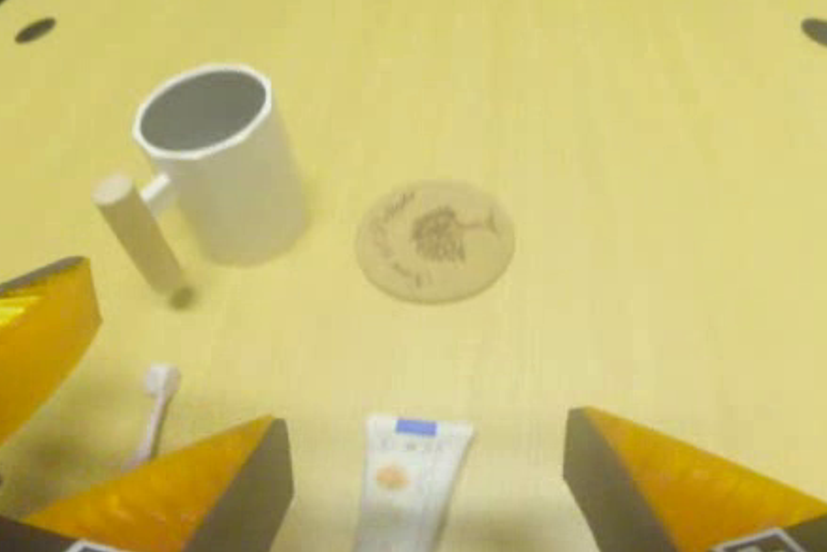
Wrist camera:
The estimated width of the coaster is nine centimetres.
